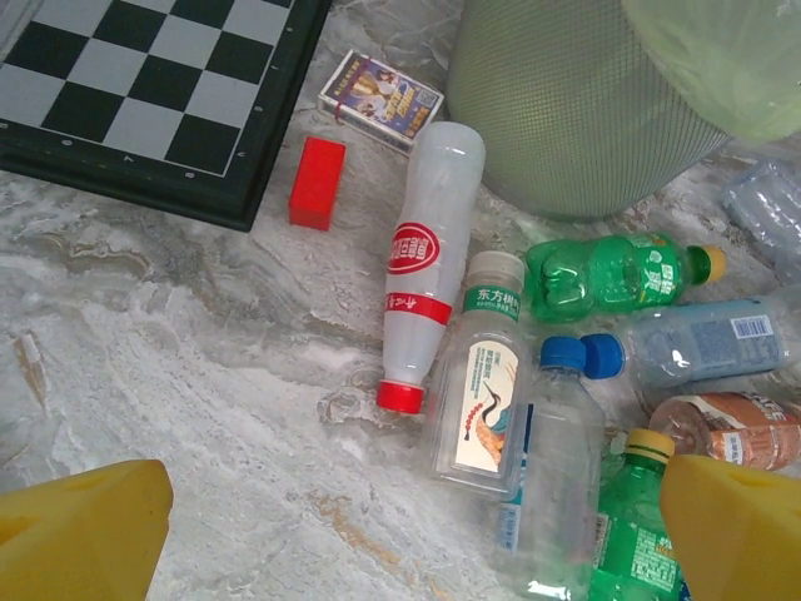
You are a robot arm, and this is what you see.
To get the chessboard @ column 152, row 103 out of the picture by the shortest sideways route, do I slide it left or right?
[a] right
[b] left
[b] left
Seen from the camera, is the motion right or left when the hand shifts sideways from where the red-capped white bottle @ column 446, row 162 is to where the small red block @ column 316, row 187 is?
[a] left
[b] right
[a] left
After swapping the positions of the small red block @ column 316, row 187 and the red-capped white bottle @ column 446, row 162 in an editor, which side of the red-capped white bottle @ column 446, row 162 is the small red block @ column 316, row 187 on, right or left?
[a] left
[b] right
[b] right
Which way should I slide the crop box to centre the chessboard @ column 152, row 103, right or left?
[a] right
[b] left
[b] left
To fill a windowsill from end to end, which would you need a greater number of, the small red block @ column 316, row 187 or the red-capped white bottle @ column 446, row 162?
[a] the small red block
[b] the red-capped white bottle
[a] the small red block
